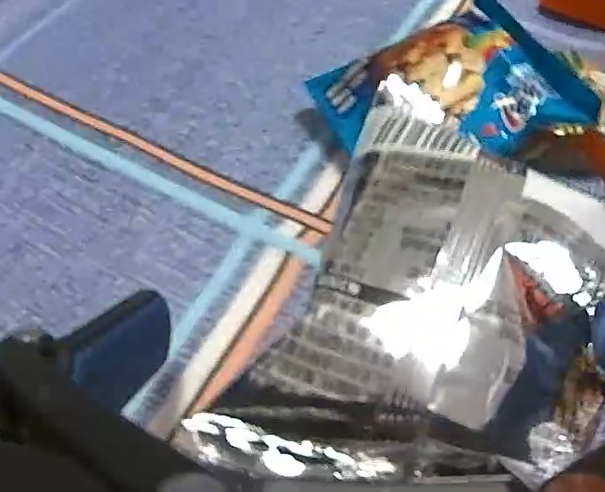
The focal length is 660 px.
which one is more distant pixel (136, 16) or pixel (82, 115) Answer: Pixel (136, 16)
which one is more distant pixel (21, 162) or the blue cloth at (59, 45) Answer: The blue cloth at (59, 45)
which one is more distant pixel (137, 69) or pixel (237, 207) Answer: Pixel (137, 69)
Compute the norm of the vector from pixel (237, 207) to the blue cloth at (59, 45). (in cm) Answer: 12 cm
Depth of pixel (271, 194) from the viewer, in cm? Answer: 22 cm
